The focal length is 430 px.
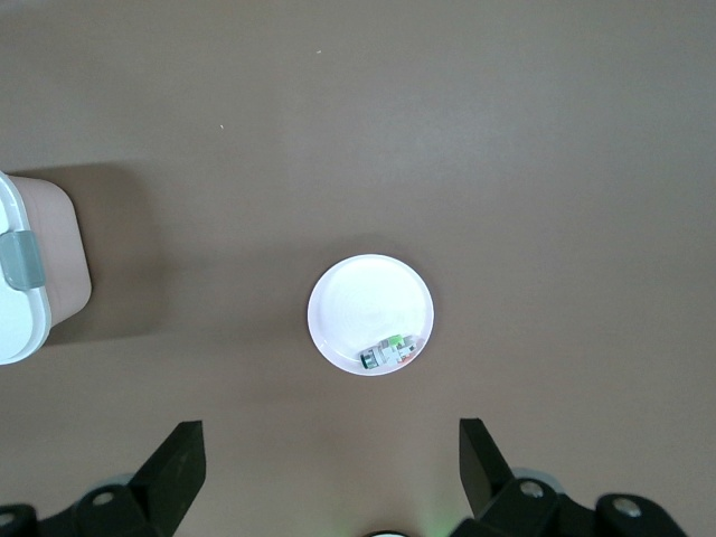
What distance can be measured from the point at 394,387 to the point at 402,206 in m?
0.279

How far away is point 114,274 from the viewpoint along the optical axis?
0.638 m

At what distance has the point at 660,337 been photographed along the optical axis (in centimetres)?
66.1

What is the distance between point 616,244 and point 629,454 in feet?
1.148

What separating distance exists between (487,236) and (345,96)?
11.11 inches

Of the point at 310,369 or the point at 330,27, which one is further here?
the point at 310,369

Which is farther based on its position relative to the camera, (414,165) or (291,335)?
(291,335)

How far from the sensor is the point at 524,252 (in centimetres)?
63.5

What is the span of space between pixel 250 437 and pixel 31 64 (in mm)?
619

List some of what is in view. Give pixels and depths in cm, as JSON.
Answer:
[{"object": "pale pink plate", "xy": [352, 292], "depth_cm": 63.8}]

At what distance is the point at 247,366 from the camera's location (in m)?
0.666

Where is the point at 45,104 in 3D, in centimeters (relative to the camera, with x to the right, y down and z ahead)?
(-43.6, -22.9, 59.2)

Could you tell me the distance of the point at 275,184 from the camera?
61.5 centimetres

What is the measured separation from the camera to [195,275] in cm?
63.9

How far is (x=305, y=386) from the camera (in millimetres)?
673

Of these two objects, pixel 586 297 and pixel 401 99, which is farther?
pixel 586 297

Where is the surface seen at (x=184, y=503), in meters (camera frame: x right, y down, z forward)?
(-0.055, 0.072, 0.133)

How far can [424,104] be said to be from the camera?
59.6 centimetres
